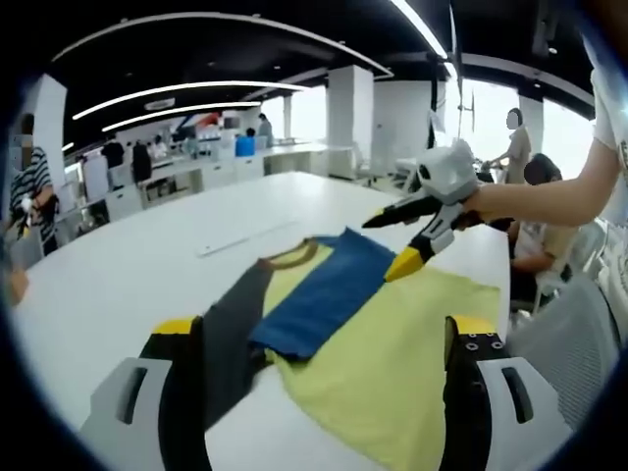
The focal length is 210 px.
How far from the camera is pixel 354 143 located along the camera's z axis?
3668mm

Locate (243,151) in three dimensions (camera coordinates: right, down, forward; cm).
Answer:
(-97.4, -98.2, 230.6)

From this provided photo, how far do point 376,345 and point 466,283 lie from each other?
0.782 ft

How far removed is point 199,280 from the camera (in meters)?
0.341

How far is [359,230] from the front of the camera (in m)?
0.537

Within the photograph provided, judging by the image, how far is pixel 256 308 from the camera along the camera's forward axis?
29.0 centimetres

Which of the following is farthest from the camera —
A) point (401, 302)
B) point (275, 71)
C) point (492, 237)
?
point (275, 71)

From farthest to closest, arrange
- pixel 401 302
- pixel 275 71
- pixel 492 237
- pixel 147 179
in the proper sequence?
pixel 275 71, pixel 147 179, pixel 492 237, pixel 401 302

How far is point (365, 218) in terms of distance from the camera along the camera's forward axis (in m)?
0.603

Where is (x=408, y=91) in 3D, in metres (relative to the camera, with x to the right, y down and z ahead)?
(1.874, -3.043, 3.507)

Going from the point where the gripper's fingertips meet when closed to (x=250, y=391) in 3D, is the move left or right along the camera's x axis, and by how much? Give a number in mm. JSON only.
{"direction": "left", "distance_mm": 80}

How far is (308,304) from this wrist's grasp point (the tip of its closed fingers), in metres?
0.186

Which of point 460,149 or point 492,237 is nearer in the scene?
point 460,149

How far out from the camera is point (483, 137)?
2762 mm

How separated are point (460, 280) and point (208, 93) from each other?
637.4 centimetres

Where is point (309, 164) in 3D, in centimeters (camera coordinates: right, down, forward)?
(-20.1, -101.6, 305.0)

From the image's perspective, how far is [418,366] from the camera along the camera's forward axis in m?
0.207

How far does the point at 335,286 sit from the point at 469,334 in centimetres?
27.2

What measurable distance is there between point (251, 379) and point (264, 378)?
16 mm

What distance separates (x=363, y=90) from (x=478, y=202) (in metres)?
4.473

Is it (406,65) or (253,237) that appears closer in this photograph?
(253,237)

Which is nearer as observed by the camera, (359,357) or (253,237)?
(359,357)

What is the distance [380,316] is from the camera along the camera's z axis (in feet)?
0.924

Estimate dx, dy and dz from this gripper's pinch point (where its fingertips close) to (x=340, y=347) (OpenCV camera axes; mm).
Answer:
(26, 99, 112)

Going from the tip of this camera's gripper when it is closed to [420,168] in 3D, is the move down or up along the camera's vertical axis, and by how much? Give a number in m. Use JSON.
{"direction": "up", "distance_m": 0.137}

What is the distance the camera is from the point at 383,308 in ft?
0.969

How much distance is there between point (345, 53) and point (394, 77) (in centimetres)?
140.9
